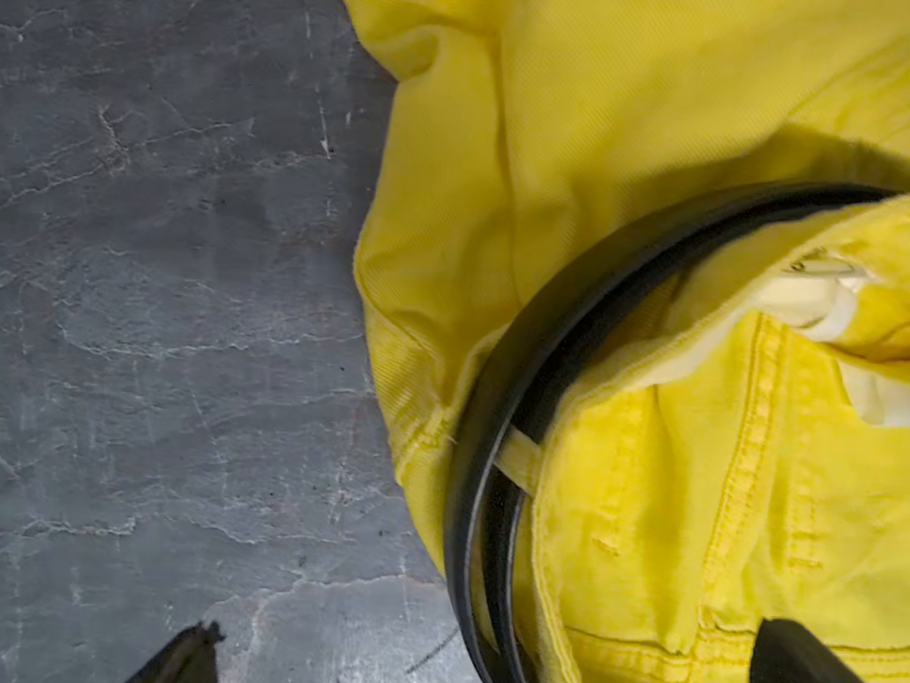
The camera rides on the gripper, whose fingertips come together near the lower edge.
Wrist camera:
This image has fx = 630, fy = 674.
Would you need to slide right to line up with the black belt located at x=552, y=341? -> yes
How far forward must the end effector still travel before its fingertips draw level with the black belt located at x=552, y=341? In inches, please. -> 3.6 in
